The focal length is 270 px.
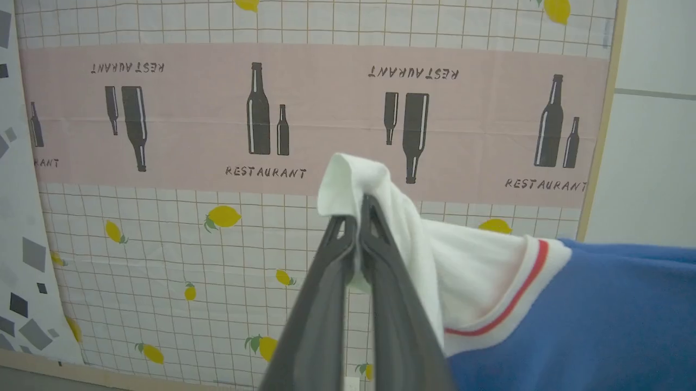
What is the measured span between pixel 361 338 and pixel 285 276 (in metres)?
0.241

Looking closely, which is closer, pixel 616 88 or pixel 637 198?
pixel 616 88

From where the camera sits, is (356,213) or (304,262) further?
(304,262)

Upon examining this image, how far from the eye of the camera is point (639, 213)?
732 mm

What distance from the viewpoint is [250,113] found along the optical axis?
1.776 ft

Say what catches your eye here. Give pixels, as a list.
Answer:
- white sleeve (462,271)

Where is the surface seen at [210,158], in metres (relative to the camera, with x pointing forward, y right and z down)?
(0.564, -0.291, -0.059)

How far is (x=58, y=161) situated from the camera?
583 mm

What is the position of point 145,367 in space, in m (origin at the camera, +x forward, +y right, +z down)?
(0.706, -0.559, 0.509)

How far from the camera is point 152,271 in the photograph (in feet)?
2.074

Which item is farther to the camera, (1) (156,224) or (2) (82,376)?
(2) (82,376)

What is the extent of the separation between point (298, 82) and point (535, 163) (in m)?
0.513

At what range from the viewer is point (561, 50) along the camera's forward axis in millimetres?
495

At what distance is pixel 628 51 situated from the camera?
647mm

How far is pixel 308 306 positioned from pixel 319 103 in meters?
0.511

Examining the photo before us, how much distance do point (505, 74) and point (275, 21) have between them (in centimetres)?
45.7

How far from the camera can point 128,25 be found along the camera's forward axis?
513 mm

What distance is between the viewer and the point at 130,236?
61.4 centimetres
